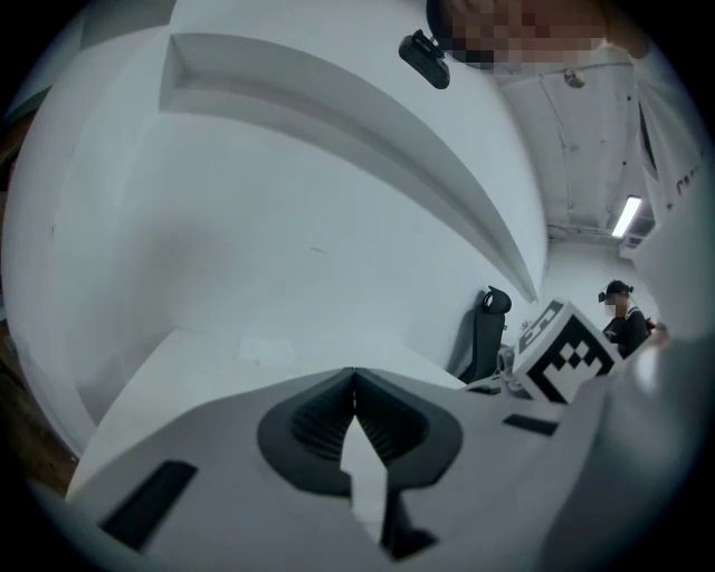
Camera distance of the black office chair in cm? Approx. 92 centimetres.
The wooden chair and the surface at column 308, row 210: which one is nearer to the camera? Wooden chair not visible.
